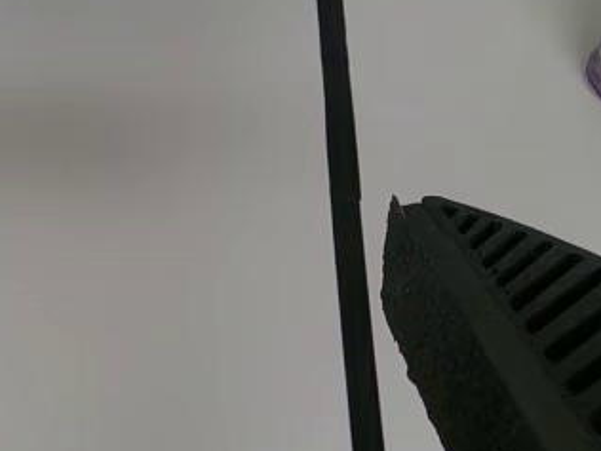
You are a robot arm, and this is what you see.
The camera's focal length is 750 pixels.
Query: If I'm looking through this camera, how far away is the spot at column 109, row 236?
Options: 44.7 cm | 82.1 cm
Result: 44.7 cm
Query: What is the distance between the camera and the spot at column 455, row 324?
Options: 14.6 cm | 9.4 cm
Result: 9.4 cm
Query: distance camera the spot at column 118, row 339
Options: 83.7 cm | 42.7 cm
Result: 42.7 cm
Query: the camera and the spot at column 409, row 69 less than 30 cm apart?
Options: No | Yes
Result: No
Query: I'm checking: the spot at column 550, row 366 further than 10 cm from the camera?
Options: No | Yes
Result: No
